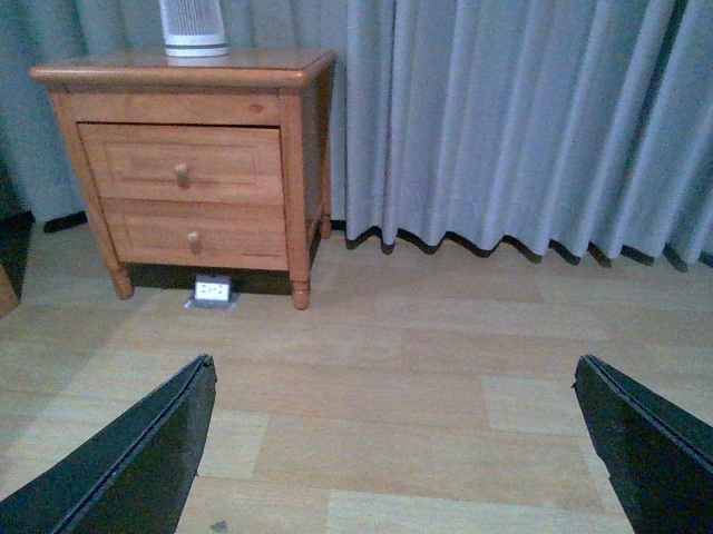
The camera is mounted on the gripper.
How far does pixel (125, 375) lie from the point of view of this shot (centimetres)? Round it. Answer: 83 centimetres
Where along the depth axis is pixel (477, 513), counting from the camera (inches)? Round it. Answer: 24 inches
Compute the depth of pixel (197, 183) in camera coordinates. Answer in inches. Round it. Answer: 33 inches
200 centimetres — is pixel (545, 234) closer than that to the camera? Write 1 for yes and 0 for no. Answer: 1
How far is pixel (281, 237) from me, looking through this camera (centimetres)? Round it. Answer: 88 centimetres
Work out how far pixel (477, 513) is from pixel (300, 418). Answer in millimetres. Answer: 310 millimetres
